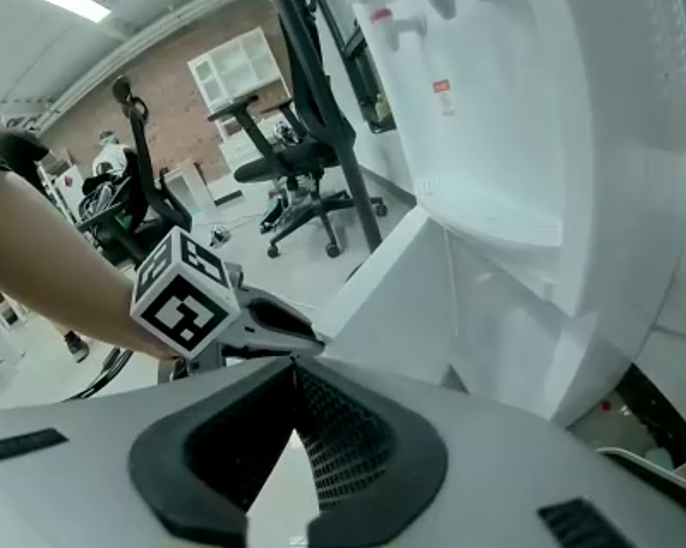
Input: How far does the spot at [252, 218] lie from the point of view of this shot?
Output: around 7.0ft
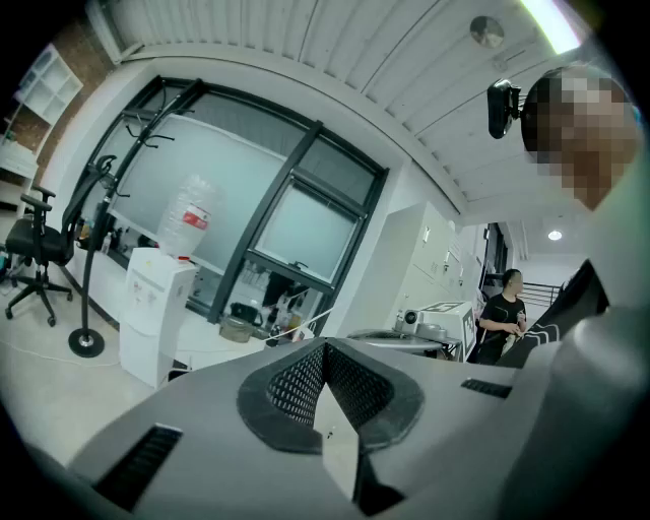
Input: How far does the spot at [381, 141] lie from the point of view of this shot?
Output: around 4.1ft
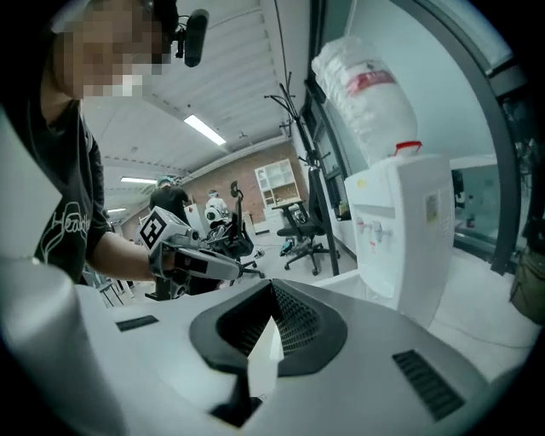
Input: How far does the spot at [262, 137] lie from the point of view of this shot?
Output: around 11.3ft
